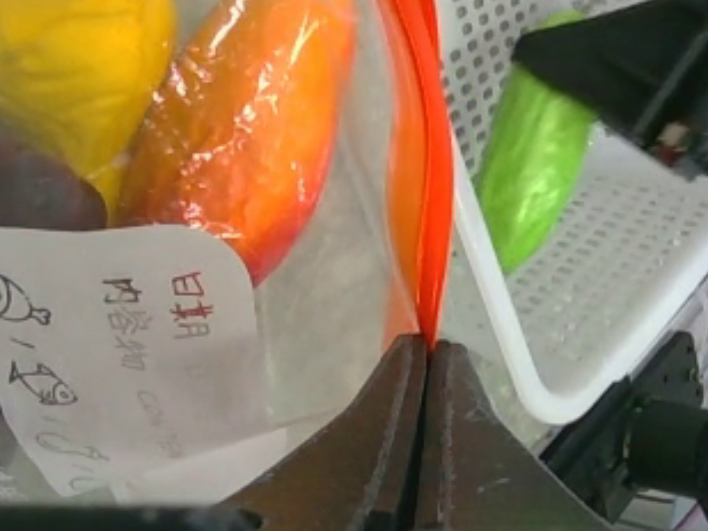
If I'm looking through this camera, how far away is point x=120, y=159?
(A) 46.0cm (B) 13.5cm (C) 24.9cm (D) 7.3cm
(C)

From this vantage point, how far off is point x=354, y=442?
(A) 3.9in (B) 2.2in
(A)

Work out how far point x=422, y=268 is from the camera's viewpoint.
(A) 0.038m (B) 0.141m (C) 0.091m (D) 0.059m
(B)

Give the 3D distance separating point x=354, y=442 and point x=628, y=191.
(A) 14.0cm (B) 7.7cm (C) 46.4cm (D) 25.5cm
(C)

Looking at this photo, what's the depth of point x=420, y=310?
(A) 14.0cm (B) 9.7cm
(A)

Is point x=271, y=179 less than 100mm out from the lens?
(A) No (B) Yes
(A)

